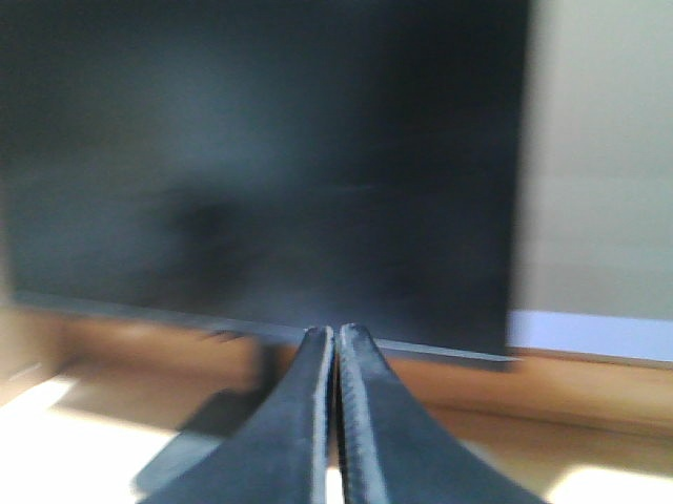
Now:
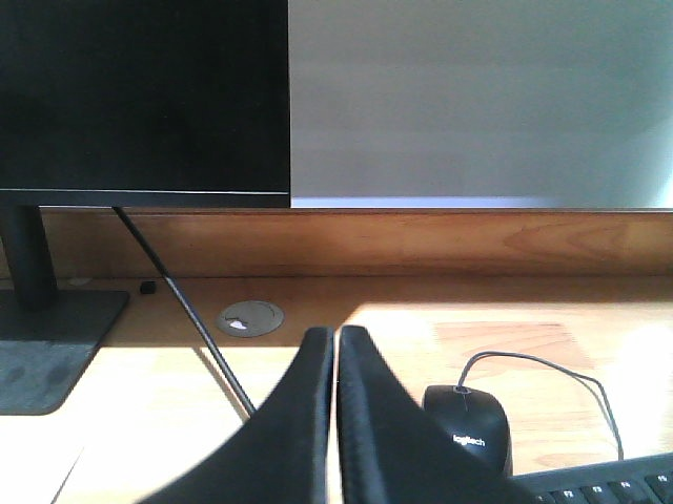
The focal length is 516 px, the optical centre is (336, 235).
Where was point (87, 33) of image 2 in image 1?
[346, 209]
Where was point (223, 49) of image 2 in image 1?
[458, 223]
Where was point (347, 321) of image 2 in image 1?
[565, 484]
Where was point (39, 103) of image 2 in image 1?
[302, 261]
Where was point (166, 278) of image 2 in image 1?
hidden
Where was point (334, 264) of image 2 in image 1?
[549, 408]
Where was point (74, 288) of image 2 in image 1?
hidden
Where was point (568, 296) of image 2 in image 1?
out of view
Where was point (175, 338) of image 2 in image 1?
hidden
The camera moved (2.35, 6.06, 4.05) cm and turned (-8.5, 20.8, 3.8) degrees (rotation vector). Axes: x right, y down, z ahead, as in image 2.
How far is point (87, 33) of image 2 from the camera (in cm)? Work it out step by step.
Match in image 1: (346, 209)
Lens distortion: small
Corrected for the turn = (346, 209) rotated by (8.5, -20.8, -3.8) degrees = (145, 132)
Shift in y = 132 − 33 = 99 px
Pixels from centre = 132 − 235 = -103 px
Depth = (focal length × move down − pixels from centre × move ahead) / shift = (516 × 6.06 − (-103) × 4.05) / 99 = (3126.96 − (-417.15)) / 99 = 3544.11 / 99 = 35.8 cm
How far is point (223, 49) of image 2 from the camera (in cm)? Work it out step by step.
Match in image 1: (458, 223)
Lens distortion: small
Corrected for the turn = (458, 223) rotated by (8.5, -20.8, -3.8) degrees = (265, 144)
Shift in y = 144 − 49 = 95 px
Pixels from centre = 144 − 235 = -91 px
Depth = (focal length × move down − pixels from centre × move ahead) / shift = (516 × 6.06 − (-91) × 4.05) / 95 = (3126.96 − (-368.55)) / 95 = 3495.51 / 95 = 36.8 cm
